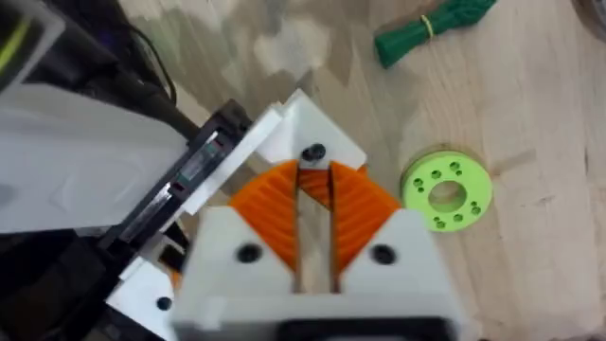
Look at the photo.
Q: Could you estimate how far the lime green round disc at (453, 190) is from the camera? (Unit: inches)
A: 14.7 inches
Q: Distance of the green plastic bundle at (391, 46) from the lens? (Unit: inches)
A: 12.1 inches
